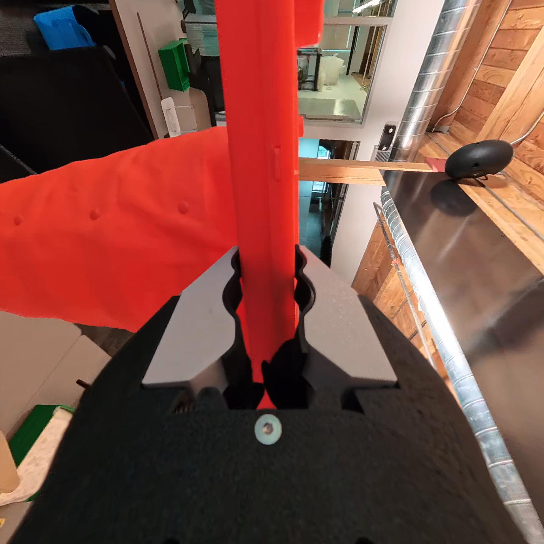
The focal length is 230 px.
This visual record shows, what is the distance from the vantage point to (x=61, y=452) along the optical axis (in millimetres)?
50

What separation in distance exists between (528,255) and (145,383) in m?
1.969

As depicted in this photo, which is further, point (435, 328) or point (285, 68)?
point (435, 328)

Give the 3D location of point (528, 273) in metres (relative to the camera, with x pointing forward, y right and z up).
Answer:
(1.212, 1.364, -0.007)

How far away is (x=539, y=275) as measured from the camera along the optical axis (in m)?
1.202

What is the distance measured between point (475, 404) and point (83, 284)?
5.496 ft

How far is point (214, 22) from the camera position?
2728 millimetres

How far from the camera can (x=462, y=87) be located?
2.649 meters

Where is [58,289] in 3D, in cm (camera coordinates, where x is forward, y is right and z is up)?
(20.3, -19.0, -1.6)

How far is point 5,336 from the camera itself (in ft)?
2.583

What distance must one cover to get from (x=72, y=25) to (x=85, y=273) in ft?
6.770

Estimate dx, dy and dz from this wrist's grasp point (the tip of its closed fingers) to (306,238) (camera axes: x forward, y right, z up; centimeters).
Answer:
(449.2, 69.5, 67.4)

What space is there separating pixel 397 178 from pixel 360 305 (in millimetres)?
2351

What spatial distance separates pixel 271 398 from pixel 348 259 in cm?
495.1

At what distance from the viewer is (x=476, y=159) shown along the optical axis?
1746 millimetres

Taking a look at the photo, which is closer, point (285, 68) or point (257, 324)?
point (285, 68)

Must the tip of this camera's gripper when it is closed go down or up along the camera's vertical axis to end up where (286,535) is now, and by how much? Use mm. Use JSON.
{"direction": "down", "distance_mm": 58}

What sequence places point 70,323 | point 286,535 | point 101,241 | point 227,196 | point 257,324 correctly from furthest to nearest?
point 70,323, point 101,241, point 227,196, point 257,324, point 286,535

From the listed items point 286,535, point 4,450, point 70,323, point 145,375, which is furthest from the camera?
point 70,323

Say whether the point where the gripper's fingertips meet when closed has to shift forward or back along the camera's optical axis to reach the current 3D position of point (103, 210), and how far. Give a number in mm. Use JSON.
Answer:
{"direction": "forward", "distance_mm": 30}

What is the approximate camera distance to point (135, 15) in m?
1.166

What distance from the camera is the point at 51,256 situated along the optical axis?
0.193m

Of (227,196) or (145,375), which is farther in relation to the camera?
(227,196)

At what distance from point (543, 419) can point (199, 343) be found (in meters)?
1.263

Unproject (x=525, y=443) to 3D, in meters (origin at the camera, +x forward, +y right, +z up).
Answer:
(0.774, 0.859, -0.583)

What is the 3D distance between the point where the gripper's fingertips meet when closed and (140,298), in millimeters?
122

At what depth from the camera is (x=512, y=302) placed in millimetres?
1081
